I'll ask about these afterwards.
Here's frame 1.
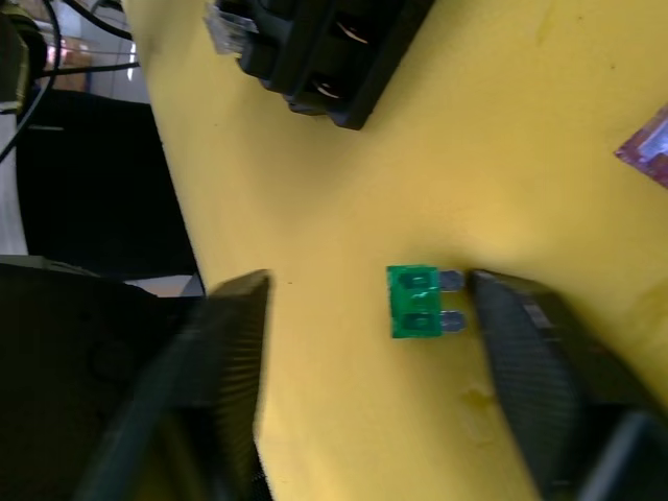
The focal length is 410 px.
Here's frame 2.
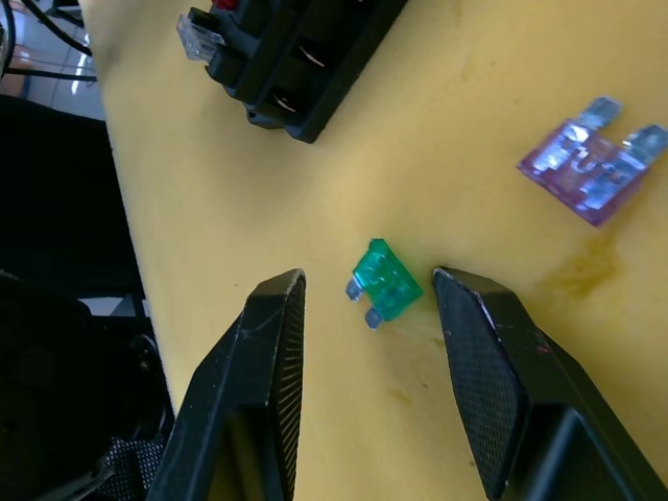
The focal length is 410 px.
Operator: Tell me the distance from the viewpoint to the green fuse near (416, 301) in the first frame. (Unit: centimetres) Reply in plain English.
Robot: The depth is 9.4 centimetres.
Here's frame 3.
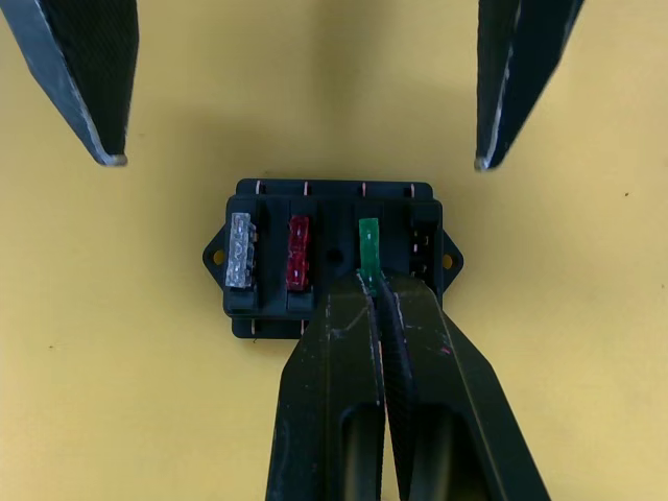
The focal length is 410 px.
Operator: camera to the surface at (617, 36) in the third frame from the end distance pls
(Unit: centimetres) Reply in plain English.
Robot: Estimated at 7.1 centimetres.
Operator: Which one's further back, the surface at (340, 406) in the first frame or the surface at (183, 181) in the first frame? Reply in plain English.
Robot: That would be the surface at (183, 181) in the first frame.
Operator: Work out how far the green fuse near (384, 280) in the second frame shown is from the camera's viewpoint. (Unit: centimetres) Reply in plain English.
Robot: Looks like 10.3 centimetres.
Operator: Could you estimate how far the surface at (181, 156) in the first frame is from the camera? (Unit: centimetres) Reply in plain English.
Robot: It's roughly 22.6 centimetres from the lens.
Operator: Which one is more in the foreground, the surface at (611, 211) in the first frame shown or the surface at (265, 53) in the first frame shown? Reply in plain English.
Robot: The surface at (611, 211) in the first frame shown, it seems.
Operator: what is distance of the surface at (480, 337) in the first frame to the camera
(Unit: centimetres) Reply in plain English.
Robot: Close to 9.0 centimetres.
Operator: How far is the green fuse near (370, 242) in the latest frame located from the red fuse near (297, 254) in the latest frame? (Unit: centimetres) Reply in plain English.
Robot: The distance is about 2.1 centimetres.
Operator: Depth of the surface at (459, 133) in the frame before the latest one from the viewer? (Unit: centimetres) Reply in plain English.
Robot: 9.7 centimetres from the camera.
